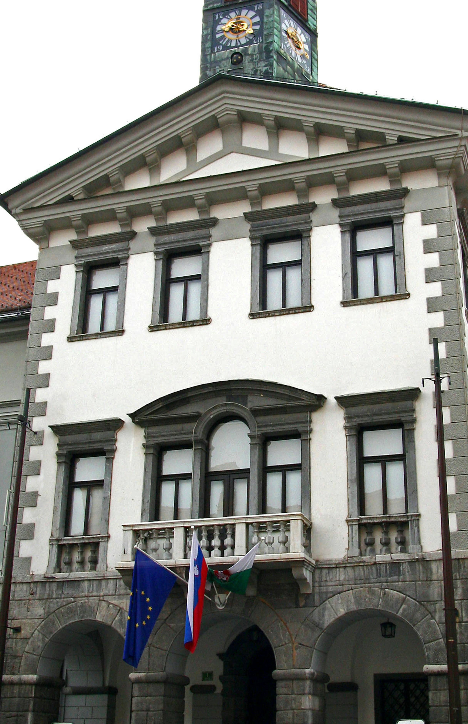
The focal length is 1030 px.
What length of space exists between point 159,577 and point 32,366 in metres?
7.59

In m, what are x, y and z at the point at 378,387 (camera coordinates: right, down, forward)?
(3.16, 0.55, 22.56)

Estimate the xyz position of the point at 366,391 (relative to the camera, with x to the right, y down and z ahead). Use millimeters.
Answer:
(2903, 638, 22582)

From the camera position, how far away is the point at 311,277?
2428 cm

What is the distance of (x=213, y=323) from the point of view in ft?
81.4

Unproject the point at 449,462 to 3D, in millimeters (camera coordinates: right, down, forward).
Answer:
(4499, 2099, 21484)

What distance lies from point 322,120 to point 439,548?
421 inches

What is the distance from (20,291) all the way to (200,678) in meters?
13.3

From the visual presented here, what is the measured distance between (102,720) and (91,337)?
9.30m

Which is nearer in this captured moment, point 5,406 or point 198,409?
point 198,409

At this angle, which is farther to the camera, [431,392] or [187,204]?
[187,204]

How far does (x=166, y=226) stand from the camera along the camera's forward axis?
26.3 meters

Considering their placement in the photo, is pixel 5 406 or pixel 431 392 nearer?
pixel 431 392

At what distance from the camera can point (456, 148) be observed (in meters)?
23.7

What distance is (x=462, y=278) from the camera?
24.6m

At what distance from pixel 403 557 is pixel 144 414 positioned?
6.99 meters

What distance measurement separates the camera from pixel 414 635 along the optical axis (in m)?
23.5

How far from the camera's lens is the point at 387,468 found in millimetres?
22126

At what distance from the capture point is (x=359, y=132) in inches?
973

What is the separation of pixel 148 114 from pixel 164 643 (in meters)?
13.2

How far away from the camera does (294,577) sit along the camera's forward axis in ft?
69.7
